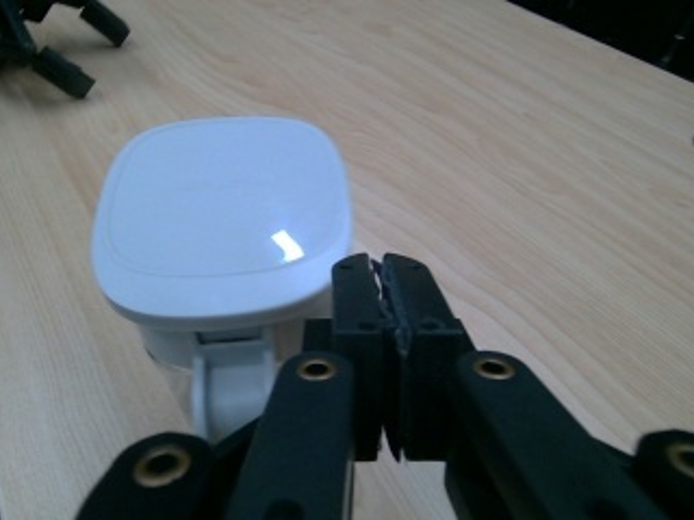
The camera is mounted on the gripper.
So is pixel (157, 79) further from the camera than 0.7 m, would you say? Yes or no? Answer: No.
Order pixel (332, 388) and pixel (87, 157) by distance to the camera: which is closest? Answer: Pixel (332, 388).
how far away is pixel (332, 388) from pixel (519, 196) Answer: Roughly 0.299 m.
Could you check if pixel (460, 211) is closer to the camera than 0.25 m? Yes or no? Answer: No.
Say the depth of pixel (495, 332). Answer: Roughly 0.255 m.
